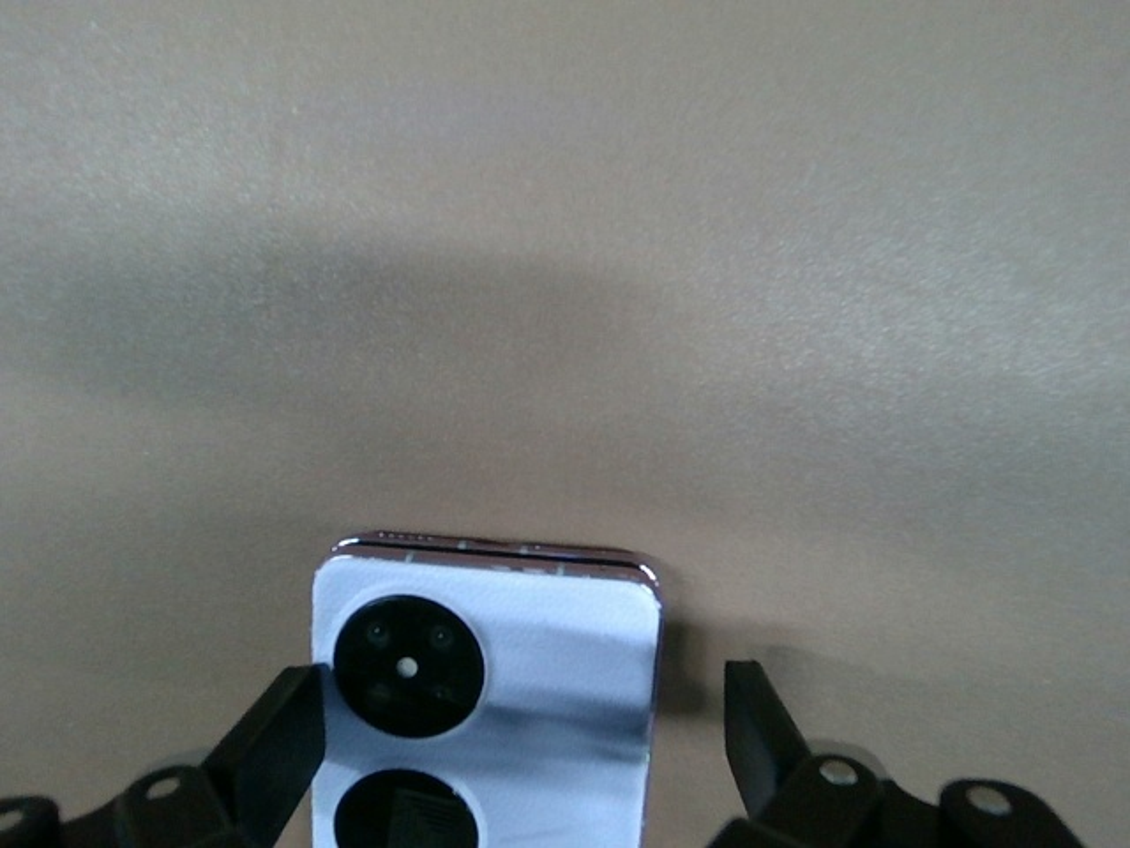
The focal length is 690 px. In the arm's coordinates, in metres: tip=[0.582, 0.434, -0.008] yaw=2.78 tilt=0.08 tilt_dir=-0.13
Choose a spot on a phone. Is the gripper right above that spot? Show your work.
Phone: pixel (491, 663)
Spot straight below the gripper: (524, 675)
Error right in the picture ≈ -0.004 m
Error up in the picture ≈ 0.011 m
Picture right, in the arm's axes = (cos(yaw), sin(yaw)) = (cos(2.78), sin(2.78)) = (-0.935, 0.354)
Picture up, in the arm's axes = (-sin(yaw), cos(yaw)) = (-0.354, -0.935)
Move = error right × picture right + error up × picture up = -0.004 × (-0.935, 0.354) + 0.011 × (-0.354, -0.935) = (0.000, -0.012) m
New position = tip + move = (0.582, 0.434) + (0.000, -0.012) = (0.582, 0.422) m
Distance to move = √(0.000² + (-0.012)²) = 0.012 m
Lined up (within 0.02 m)? 0.012 < 0.02, so yes
